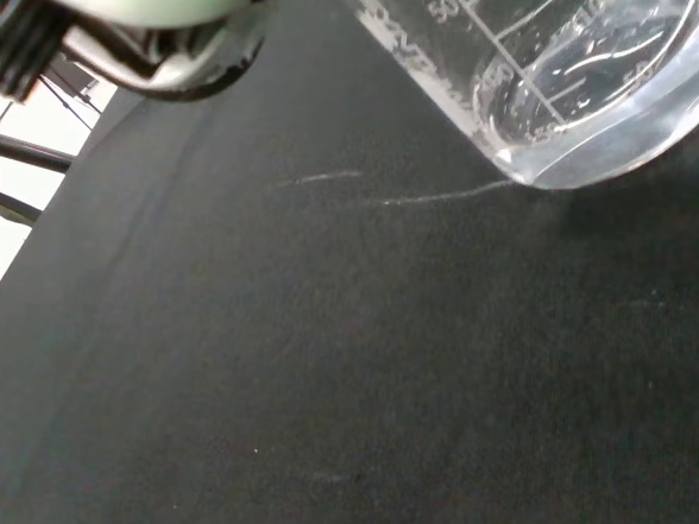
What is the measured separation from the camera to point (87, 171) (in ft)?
1.864

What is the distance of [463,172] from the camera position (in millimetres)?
201

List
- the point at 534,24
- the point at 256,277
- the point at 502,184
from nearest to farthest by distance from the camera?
1. the point at 534,24
2. the point at 502,184
3. the point at 256,277

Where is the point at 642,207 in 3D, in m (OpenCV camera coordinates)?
(0.059, -0.011, 0.148)

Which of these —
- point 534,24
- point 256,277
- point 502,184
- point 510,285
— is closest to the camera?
point 534,24

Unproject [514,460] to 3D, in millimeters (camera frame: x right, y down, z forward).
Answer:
(30, 37, 135)

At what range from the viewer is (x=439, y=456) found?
148 millimetres

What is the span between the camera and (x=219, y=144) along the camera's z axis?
1.221ft

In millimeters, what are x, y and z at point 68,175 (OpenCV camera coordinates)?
(-237, -73, 617)

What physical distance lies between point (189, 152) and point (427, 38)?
0.278 m

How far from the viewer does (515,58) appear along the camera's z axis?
14.1cm

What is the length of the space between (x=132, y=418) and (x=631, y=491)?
18.9 centimetres

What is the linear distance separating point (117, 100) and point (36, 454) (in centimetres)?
42.7

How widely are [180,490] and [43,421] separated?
0.141 m

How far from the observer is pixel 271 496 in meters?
0.178

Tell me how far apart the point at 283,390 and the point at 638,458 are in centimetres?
10.6

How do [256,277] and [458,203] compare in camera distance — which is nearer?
[458,203]

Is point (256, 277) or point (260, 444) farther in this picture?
point (256, 277)

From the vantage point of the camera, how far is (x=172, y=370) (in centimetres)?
25.9

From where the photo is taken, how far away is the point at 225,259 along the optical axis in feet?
0.926

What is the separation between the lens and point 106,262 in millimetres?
395

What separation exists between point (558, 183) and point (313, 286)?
8.8cm

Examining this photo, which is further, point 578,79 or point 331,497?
point 331,497
